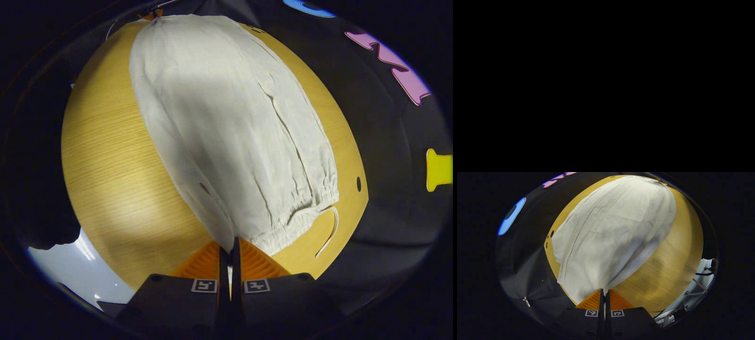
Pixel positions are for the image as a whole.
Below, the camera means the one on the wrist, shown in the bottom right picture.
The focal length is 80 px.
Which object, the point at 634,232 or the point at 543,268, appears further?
the point at 543,268

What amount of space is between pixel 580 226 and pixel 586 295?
223mm

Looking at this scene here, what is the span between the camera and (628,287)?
0.421ft

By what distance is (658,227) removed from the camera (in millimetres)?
102

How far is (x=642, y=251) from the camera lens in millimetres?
117

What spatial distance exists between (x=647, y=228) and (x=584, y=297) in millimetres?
235

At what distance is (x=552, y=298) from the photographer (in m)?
0.398

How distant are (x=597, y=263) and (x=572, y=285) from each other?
122 millimetres

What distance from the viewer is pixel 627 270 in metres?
0.129

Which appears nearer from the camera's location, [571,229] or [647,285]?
[647,285]

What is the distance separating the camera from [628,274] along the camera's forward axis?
0.129 metres

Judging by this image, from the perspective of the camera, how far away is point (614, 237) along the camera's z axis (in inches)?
5.74

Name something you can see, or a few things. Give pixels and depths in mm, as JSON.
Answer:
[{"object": "pale trousers", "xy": [611, 234], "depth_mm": 150}]

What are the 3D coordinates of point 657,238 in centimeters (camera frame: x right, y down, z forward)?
(9.1, -3.7, 10.4)

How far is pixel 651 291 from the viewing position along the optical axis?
0.105 metres

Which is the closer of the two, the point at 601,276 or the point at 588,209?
the point at 601,276

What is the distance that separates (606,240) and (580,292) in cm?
16.6

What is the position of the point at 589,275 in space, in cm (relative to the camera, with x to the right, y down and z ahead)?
(-3.7, 4.8, 16.4)
